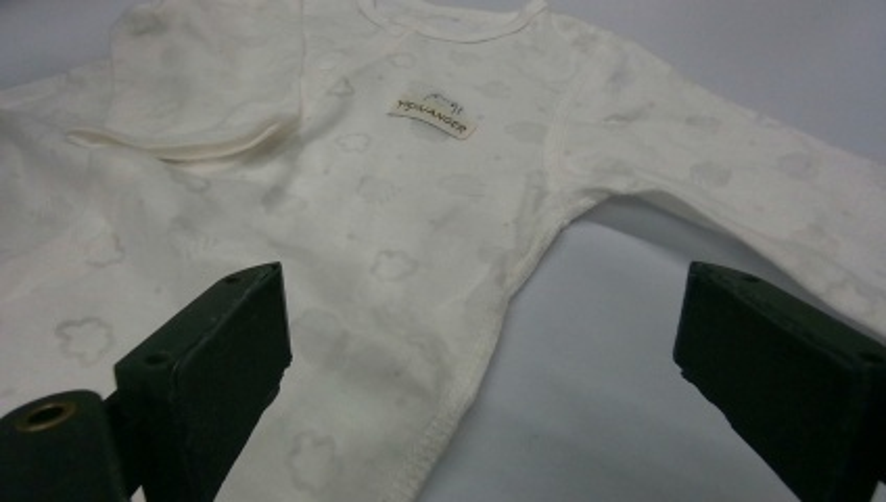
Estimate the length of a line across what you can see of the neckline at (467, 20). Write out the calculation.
Real span: about 9.0 cm
Edge pixels: (372, 20), (527, 20)
Apparent span = 527 - 372 = 155 px
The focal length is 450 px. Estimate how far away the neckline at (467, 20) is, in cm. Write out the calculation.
Depth = focal length * real span / apparent span = 450 * 9.0 / 155 = 26.1 cm
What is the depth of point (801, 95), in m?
0.213
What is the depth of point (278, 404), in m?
0.121
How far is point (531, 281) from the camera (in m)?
0.147
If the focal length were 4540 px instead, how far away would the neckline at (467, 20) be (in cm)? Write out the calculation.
Depth = focal length * real span / apparent span = 4540 * 9.0 / 155 = 263.6 cm
